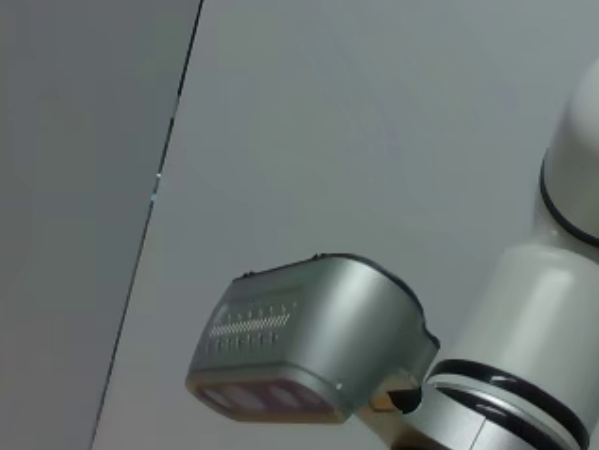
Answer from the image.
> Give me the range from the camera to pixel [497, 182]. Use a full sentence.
From where the picture was taken, pixel [497, 182] is about 33.9 in away.
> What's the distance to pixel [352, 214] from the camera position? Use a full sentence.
The distance from the camera to pixel [352, 214] comes out to 34.7 in.
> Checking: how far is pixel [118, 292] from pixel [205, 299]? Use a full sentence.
As the crow flies, pixel [118, 292] to pixel [205, 299] is 2.7 in.
